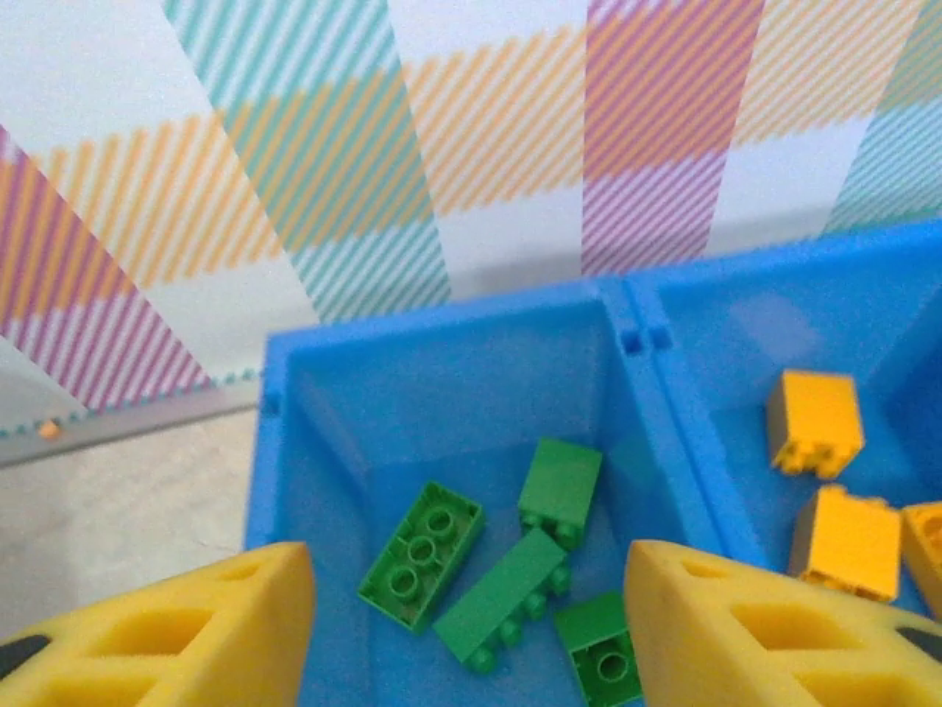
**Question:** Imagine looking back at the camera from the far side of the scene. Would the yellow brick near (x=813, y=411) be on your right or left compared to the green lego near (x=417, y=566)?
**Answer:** Left.

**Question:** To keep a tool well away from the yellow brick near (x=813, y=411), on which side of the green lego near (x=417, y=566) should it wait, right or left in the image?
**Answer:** Left.

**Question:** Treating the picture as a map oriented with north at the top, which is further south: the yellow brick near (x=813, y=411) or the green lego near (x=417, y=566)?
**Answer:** The green lego.

